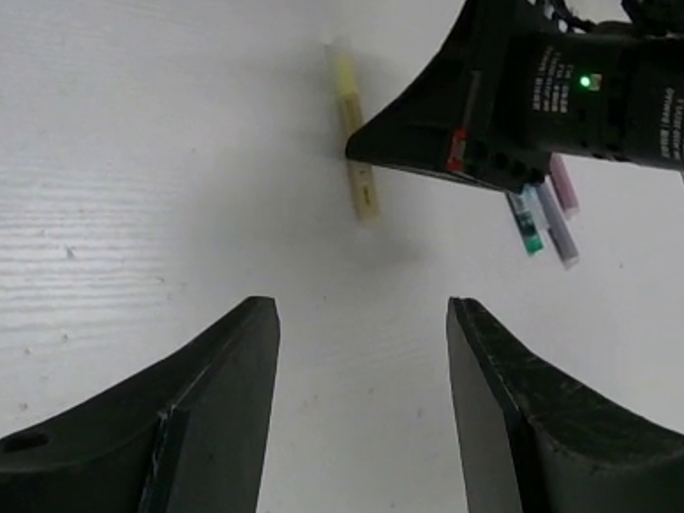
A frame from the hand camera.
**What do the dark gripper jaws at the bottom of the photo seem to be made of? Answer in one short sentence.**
They seem to be made of black plastic.

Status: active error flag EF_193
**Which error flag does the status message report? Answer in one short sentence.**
The status message reports error flag EF_193.

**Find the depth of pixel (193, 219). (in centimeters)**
32.5 cm

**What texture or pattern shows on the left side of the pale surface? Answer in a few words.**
Faint horizontal wavy lines

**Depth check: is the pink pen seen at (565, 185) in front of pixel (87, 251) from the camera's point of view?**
No

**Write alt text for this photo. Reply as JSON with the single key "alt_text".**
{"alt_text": "A black robot arm reaches over a yellow pen on a pale surface, with more pens nearby and two dark gripper jaws in the foreground."}

